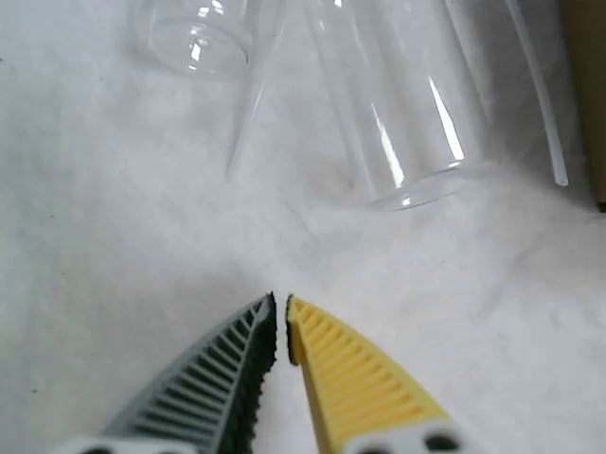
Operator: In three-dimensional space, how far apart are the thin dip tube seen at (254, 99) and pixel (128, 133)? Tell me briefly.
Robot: They're about 2.3 inches apart.
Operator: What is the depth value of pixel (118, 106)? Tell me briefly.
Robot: The depth is 7.6 inches.
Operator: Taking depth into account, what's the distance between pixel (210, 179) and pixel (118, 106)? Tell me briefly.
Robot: 2.2 inches
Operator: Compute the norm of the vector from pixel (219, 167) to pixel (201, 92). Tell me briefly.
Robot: About 1.4 inches apart.
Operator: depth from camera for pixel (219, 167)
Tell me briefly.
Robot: Around 7.3 inches.
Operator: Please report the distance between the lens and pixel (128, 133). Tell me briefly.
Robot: Depth: 7.5 inches.
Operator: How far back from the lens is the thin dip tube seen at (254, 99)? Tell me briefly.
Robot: I'd estimate 7.5 inches.
